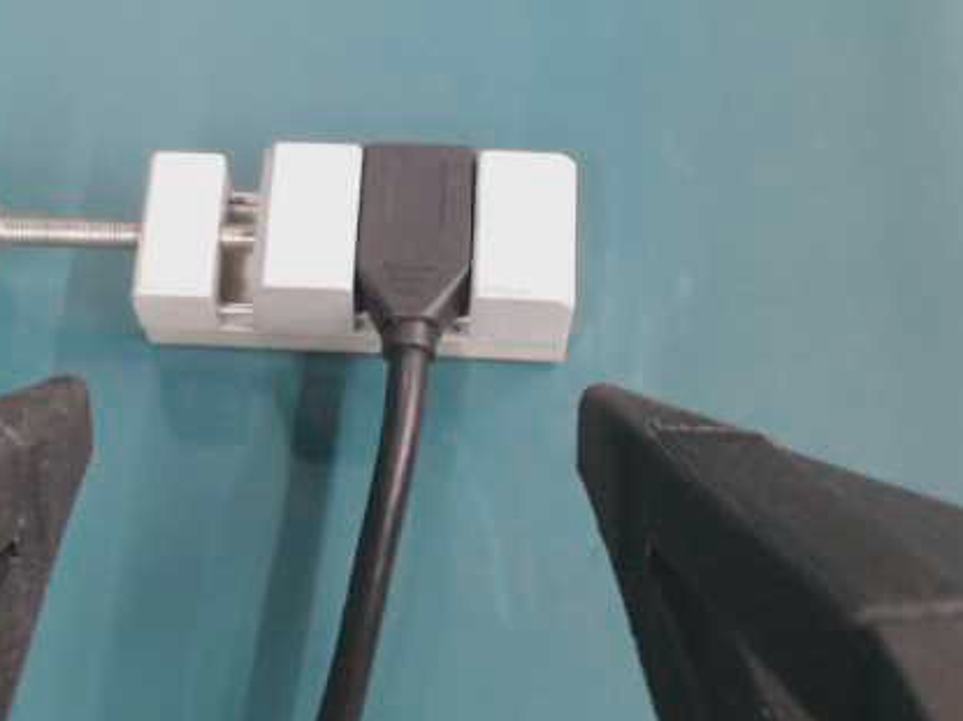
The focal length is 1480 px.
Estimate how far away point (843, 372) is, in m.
0.222
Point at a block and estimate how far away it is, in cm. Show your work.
Pixel: (518, 242)
Opposite edges: (509, 357), (538, 152)
Size in pixels = sqrt((538 - 509)**2 + (357 - 152)**2) = 207 px
Physical size ~ 3.0 cm
Depth = focal length * physical size / size in pixels = 1480 * 3.0 / 207 = 21.4 cm
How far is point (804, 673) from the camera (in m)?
0.105
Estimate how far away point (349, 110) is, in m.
0.246
